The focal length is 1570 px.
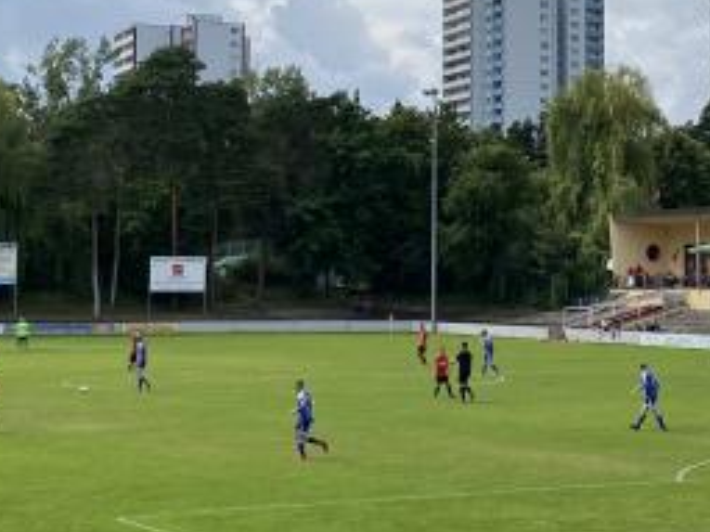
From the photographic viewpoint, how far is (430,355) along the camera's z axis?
76232 mm

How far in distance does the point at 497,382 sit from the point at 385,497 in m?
29.2

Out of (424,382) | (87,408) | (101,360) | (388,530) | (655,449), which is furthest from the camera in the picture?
(101,360)

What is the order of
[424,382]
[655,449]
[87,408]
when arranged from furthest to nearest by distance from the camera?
[424,382]
[87,408]
[655,449]

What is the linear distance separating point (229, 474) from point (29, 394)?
72.0 ft

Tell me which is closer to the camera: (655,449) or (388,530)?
(388,530)

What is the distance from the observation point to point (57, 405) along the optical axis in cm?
4653

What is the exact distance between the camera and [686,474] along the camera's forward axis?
29605 millimetres

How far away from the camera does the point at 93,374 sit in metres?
60.9

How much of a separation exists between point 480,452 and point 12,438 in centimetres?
1092

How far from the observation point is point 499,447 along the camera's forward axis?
34608 millimetres

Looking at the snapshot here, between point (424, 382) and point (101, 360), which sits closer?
point (424, 382)

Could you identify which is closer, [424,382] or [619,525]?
[619,525]

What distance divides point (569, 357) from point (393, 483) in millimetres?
46273

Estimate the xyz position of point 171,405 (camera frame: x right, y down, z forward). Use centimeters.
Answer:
(-522, 397, 4650)

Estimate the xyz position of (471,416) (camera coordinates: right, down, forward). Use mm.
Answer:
(3151, 4021, 42404)

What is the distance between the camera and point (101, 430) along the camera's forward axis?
39.0 meters

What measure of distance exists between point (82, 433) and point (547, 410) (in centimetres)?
1321

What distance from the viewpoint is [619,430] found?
38.5 metres

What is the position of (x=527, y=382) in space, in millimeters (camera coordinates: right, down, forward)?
(6156, 4169, 56086)

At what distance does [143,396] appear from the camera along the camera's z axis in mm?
49820

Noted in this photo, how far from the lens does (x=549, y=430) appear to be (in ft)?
126

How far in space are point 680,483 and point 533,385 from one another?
26236 mm
